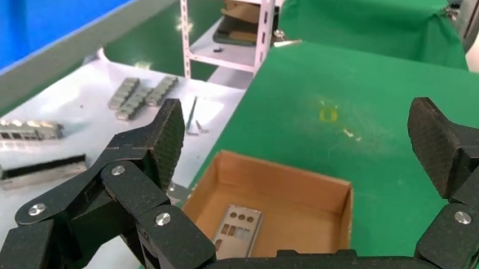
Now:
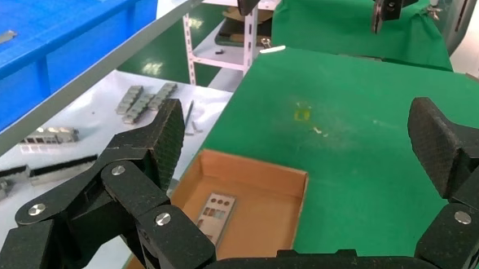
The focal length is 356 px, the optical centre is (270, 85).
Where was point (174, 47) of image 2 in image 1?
[168, 45]
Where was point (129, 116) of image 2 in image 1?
[123, 111]
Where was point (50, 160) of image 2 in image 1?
[29, 159]
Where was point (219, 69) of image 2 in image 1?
[215, 70]
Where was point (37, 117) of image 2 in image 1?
[6, 87]
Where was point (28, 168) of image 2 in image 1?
[1, 168]
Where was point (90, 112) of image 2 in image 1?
[77, 105]
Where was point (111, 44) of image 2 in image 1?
out of view
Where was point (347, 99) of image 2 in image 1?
[377, 99]
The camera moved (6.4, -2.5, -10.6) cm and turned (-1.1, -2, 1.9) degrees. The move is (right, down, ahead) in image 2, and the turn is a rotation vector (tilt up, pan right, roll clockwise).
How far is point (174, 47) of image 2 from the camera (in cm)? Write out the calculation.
Same point in image 1: (168, 45)
Lens distortion: small
With the camera's turn undone = (168, 45) rotated by (1.1, 2, -1.9) degrees = (180, 42)
Parallax in x = 180 - 174 = 6 px, too small to triangulate
Estimated depth ≈ 227.7 cm
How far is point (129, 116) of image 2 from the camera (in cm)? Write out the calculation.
Same point in image 1: (123, 111)
Lens distortion: small
With the camera's turn undone = (123, 111) rotated by (1.1, 2, -1.9) degrees = (138, 108)
Parallax in x = 138 - 129 = 9 px, too small to triangulate
Estimated depth ≈ 86.4 cm
